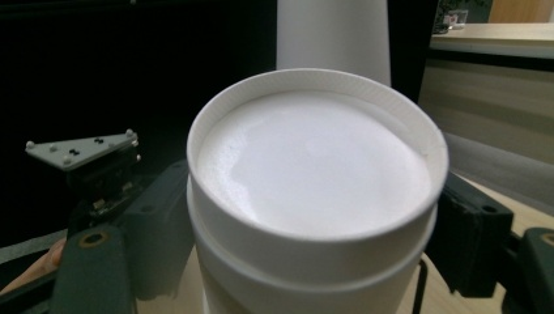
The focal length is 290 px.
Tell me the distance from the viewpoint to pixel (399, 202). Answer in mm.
68

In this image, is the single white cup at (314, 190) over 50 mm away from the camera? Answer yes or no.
yes

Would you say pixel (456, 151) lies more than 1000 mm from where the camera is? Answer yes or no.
yes

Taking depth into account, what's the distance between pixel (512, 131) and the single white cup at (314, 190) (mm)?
1645

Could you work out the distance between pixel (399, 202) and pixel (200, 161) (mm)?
51

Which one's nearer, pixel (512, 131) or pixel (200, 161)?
pixel (200, 161)

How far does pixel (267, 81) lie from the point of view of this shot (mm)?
93

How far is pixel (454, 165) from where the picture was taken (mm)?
1756

